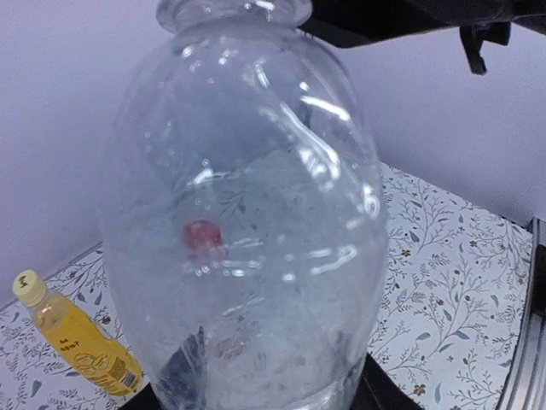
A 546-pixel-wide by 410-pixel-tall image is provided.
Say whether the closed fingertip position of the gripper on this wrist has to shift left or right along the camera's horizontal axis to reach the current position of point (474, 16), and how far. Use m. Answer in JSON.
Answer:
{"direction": "right", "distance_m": 0.059}

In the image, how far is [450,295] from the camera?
400mm

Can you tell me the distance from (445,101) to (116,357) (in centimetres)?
79.2

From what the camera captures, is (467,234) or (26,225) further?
(467,234)

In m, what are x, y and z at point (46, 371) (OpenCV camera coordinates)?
(-0.347, 0.265, 0.304)

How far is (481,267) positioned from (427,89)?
0.428 metres

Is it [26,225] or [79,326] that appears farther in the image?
[26,225]

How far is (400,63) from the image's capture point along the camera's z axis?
2.026ft

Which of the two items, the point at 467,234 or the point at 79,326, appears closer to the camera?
the point at 79,326

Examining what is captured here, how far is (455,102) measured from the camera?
0.563 meters

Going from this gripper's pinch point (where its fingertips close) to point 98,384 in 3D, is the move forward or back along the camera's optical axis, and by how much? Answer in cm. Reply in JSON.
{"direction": "forward", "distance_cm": 16.9}

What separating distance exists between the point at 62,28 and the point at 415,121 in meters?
0.788

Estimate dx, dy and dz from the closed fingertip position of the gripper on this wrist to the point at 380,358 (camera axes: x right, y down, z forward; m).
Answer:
(0.149, 0.161, 0.243)

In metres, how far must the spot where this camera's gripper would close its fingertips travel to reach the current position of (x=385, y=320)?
0.356

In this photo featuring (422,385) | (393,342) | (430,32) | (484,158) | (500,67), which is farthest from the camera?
(484,158)

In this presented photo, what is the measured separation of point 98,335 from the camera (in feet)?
0.829

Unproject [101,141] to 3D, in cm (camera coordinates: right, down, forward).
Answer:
(-31.5, -11.1, 47.2)

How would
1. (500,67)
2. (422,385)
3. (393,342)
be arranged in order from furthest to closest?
1. (500,67)
2. (393,342)
3. (422,385)

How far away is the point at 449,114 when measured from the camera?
589mm

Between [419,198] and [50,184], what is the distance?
0.761 m

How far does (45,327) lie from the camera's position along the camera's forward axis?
0.650 ft

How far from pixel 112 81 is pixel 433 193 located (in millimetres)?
726

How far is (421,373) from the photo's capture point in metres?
0.309

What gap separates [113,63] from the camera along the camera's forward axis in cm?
43.0

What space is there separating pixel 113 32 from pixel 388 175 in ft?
2.224

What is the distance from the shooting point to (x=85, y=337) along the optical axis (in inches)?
9.11

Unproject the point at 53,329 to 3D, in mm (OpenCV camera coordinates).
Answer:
(-204, 120, 202)
